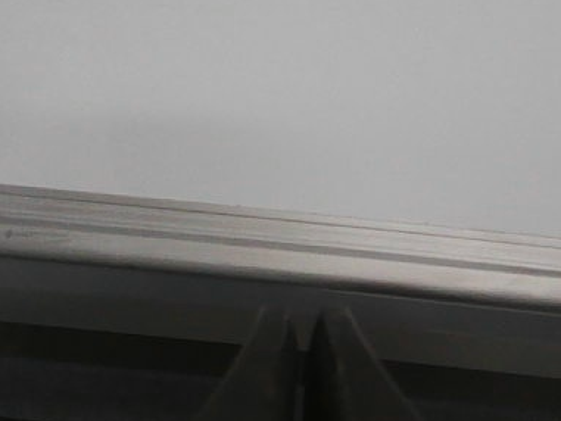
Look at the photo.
Prompt: Please tell me the depth of the spot at x=523, y=278 as seen from the camera.
A: 10.8 cm
B: 20.5 cm
C: 39.1 cm
D: 74.4 cm
Response: B

Prompt: Distance of the spot at x=445, y=37 from the lens?
A: 53.1 cm
B: 21.0 cm
C: 33.4 cm
Response: B

Prompt: Tell me the distance from the viewpoint to the spot at x=389, y=128.
A: 21.0 cm
B: 39.1 cm
C: 72.8 cm
D: 135.4 cm
Response: A

